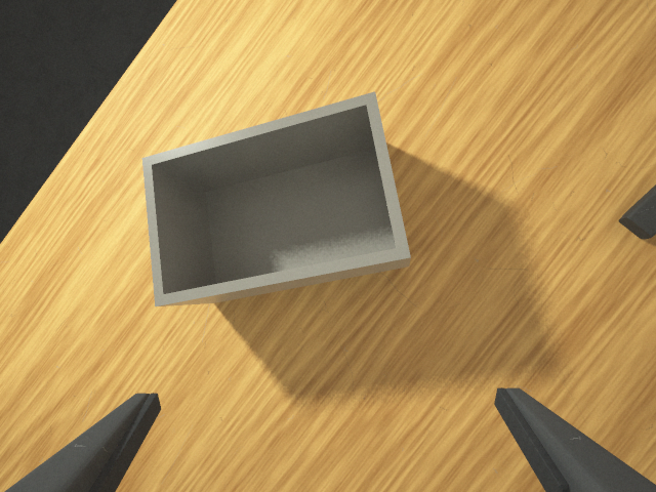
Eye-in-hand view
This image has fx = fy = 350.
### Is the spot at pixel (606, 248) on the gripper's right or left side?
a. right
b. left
a

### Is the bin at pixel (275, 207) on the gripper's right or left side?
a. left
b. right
a

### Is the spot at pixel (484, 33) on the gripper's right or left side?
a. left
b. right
b

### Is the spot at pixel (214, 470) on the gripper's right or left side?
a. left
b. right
a

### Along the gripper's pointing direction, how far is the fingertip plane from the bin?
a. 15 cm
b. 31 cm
a

